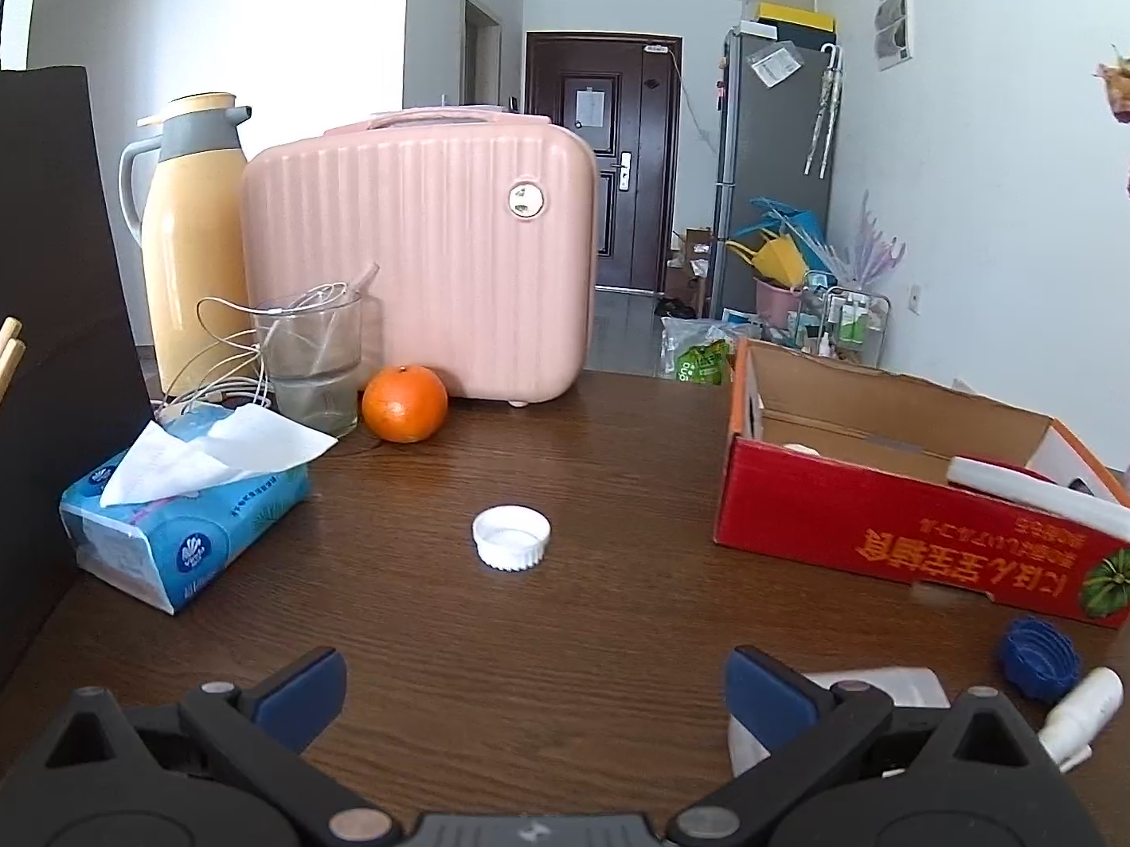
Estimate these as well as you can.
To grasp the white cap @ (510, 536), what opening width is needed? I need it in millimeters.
Somewhere near 40 millimeters.
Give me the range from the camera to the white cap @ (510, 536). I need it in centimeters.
It's roughly 32.1 centimeters from the lens.
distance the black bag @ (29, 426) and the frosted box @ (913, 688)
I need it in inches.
They're about 17.6 inches apart.
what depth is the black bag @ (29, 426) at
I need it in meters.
About 0.241 meters.
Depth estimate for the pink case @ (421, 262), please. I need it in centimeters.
Estimated at 42.9 centimeters.
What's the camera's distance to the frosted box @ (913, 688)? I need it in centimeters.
I'd say 18.8 centimeters.
